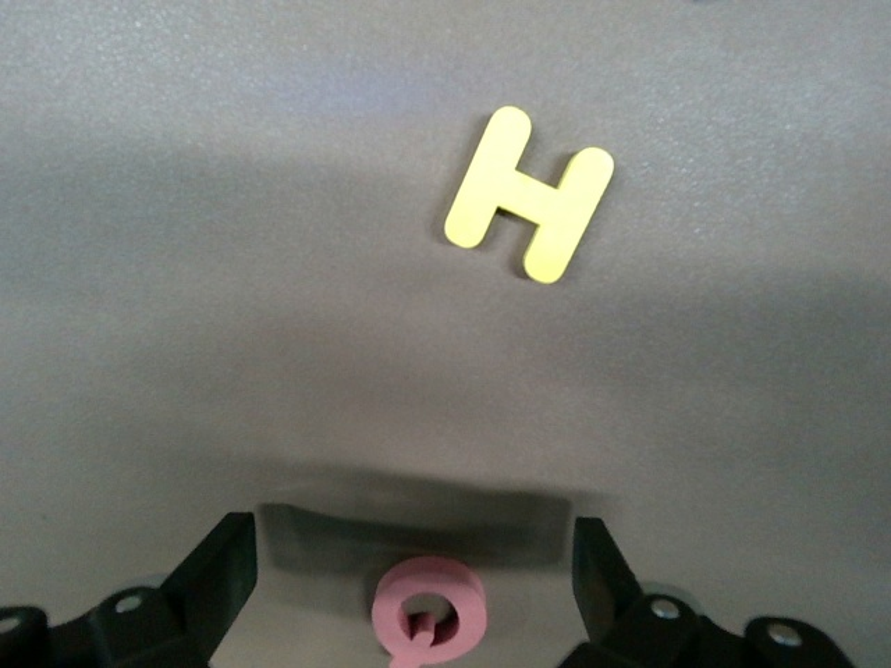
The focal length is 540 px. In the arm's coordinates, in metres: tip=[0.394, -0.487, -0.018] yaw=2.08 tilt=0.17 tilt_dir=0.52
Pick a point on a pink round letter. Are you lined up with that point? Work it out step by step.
Pink round letter: at (432, 613)
Going straight down, the gripper lands at: (415, 543)
Error right in the image ≈ 0.005 m
Error up in the image ≈ -0.019 m
Image right, in the arm's axes = (cos(yaw), sin(yaw)) = (cos(2.08), sin(2.08)) = (-0.487, 0.873)
Image up, in the arm's axes = (-sin(yaw), cos(yaw)) = (-0.873, -0.487)
Move = error right × image right + error up × image up = 0.005 × (-0.487, 0.873) + (-0.019) × (-0.873, -0.487) = (0.014, 0.014) m
New position = tip + move = (0.394, -0.487) + (0.014, 0.014) = (0.408, -0.473) m
Distance to move = √(0.014² + 0.014²) = 0.01980 m
Lined up (within 0.02 m)? 0.01980 < 0.02, so yes
